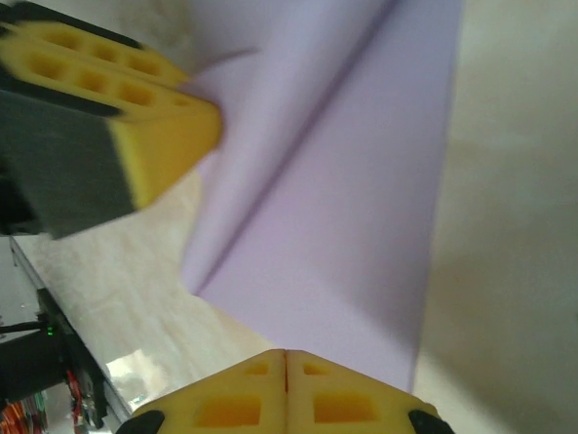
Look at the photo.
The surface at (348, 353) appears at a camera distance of 11 cm.
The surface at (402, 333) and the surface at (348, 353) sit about 2 cm from each other.
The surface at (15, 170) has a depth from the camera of 11 cm.
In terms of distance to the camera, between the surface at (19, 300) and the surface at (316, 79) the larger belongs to the surface at (19, 300).
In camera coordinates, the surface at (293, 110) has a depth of 10 cm.
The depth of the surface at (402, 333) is 10 cm.
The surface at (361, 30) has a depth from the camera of 9 cm.
